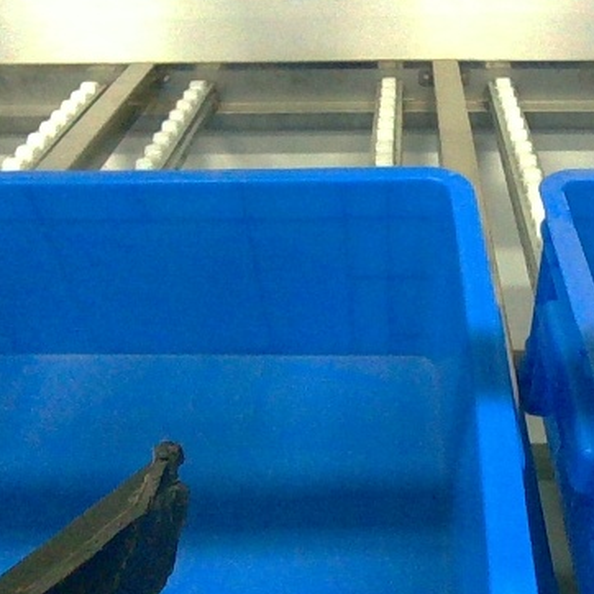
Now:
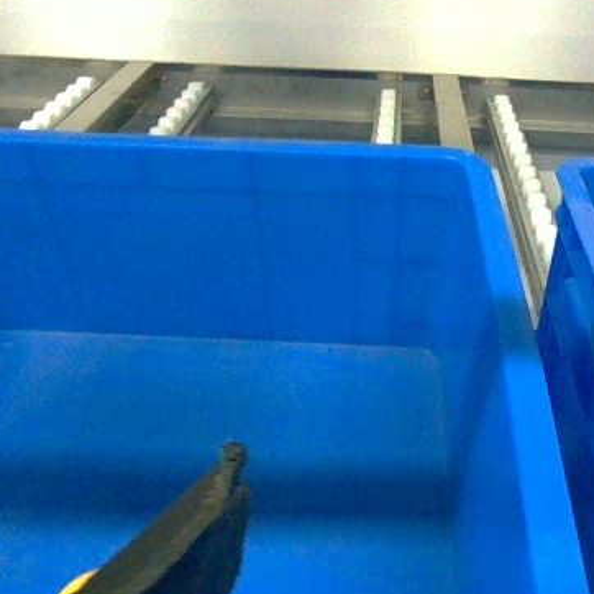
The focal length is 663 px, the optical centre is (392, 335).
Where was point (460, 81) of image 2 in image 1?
[460, 65]
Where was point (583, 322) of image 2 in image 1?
[560, 347]
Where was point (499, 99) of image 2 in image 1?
[501, 82]
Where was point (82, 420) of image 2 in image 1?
[98, 442]
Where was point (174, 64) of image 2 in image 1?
[175, 64]
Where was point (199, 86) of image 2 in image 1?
[200, 85]
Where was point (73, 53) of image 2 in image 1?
[76, 58]
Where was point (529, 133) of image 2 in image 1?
[531, 115]
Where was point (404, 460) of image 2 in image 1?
[402, 471]
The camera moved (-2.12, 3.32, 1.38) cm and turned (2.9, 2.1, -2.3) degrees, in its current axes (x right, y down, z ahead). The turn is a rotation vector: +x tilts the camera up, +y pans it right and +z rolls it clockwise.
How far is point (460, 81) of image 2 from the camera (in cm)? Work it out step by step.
Match in image 1: (460, 65)
Lens distortion: small
Without the rotation = (460, 65) rotated by (-2.9, -2.1, 2.3) degrees = (444, 107)
Parallax in y = 107 - 81 = 26 px
Pixels from centre = 107 - 335 = -228 px
Depth = (focal length · move down - pixels from centre · move ahead) / parallax = (663 · 3.32 - (-228) · 1.38) / 26 = (2201.16 - (-314.64)) / 26 = 2515.8 / 26 = 96.8 cm
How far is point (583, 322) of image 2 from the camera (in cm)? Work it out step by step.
Match in image 1: (560, 347)
Lens distortion: small
Without the rotation = (560, 347) rotated by (-2.9, -2.1, 2.3) degrees = (533, 387)
Parallax in y = 387 - 322 = 65 px
Pixels from centre = 387 - 335 = 52 px
Depth = (focal length · move down - pixels from centre · move ahead) / parallax = (663 · 3.32 - 52 · 1.38) / 65 = (2201.16 - 71.76) / 65 = 2129.4 / 65 = 32.8 cm
